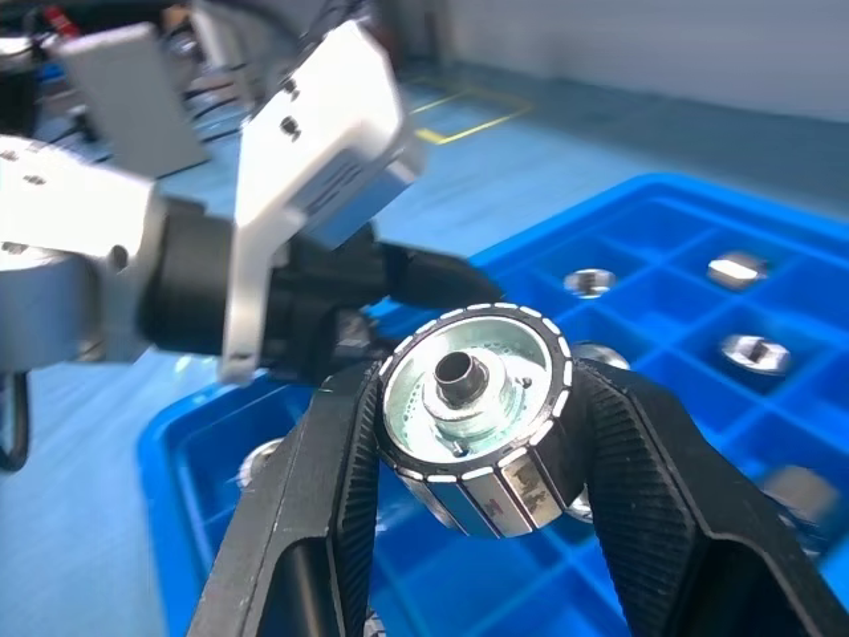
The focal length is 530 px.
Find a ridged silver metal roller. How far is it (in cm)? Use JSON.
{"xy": [482, 430], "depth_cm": 8.1}
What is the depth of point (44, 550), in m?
0.291
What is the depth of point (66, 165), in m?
0.148
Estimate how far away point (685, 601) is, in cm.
6.1
